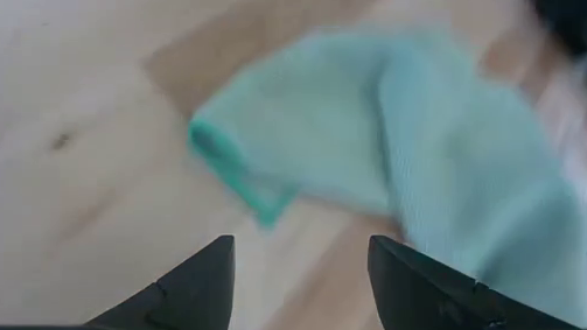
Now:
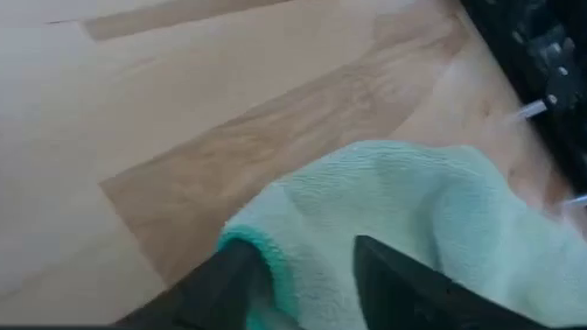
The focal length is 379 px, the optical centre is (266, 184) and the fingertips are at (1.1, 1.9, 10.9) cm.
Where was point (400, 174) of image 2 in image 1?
[344, 58]
